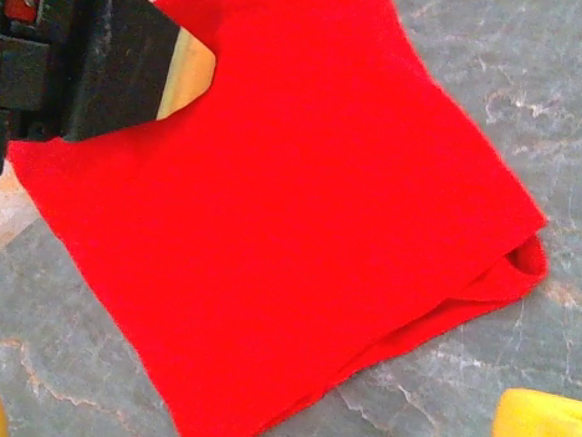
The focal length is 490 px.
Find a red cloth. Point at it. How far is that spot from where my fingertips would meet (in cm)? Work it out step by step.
Where the fingertips would meet: at (249, 414), depth ≈ 9.3 cm
Red cloth: at (276, 238), depth ≈ 22.3 cm
Forward = object depth - fingertip depth = 22.3 - 9.3 = 13.0 cm
Right of the fingertips ≈ 1.3 cm
Down from the fingertips ≈ -3.2 cm
Straight-line distance = √(forward² + right² + down²) = √(13.0² + 1.3² + (-3.2)²) = 13.5 cm
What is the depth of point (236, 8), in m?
0.195
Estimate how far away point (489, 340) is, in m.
0.225
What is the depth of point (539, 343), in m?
0.215
